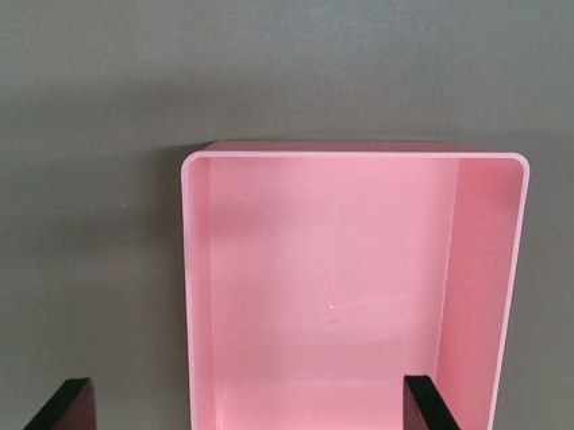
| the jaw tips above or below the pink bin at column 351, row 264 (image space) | below |
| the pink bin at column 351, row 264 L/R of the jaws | right |
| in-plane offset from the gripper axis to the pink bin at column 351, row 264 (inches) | right 3.0 and down 1.5 |
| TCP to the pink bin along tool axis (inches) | 12.2 |
